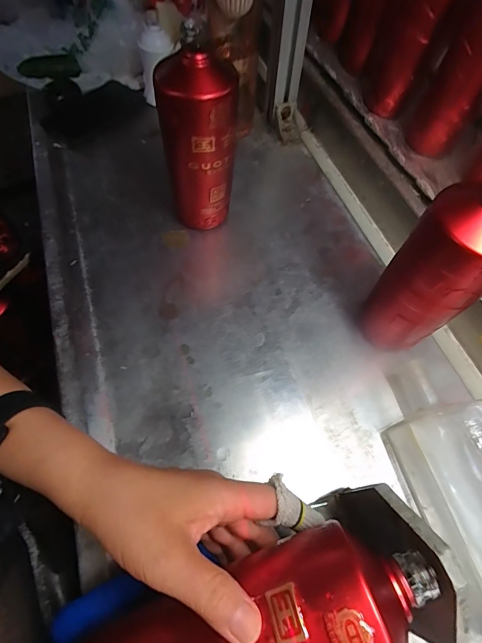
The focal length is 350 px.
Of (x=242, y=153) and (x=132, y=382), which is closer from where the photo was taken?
(x=132, y=382)

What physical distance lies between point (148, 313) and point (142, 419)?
12.5 cm

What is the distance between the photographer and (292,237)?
0.496 meters

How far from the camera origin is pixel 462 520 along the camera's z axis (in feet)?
0.934

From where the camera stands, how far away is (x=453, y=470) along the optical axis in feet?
0.999

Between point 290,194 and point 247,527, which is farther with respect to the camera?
point 290,194

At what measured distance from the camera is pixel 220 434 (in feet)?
1.138

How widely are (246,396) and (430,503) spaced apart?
191mm

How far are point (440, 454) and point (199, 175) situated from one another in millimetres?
375

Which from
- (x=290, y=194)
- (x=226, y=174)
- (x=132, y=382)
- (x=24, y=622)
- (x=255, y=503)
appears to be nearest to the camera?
(x=255, y=503)

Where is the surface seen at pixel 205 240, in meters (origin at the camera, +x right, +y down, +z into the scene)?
(-0.049, -0.113, 0.481)

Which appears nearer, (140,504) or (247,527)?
(140,504)

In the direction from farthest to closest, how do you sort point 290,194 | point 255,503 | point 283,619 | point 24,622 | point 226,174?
point 290,194 → point 226,174 → point 24,622 → point 255,503 → point 283,619

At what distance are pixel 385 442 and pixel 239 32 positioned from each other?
23.37 inches

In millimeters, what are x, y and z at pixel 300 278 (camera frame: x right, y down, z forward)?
(79, -57, 457)

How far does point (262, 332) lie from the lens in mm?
409

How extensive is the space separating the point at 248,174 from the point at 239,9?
0.686ft

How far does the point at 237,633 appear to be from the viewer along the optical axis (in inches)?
6.81

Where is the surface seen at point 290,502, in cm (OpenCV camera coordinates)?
(3.3, 12.2, 23.4)

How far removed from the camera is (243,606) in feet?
0.586

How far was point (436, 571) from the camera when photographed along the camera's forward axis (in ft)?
0.668

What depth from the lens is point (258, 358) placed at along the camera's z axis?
391 mm

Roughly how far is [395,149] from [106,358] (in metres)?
0.528
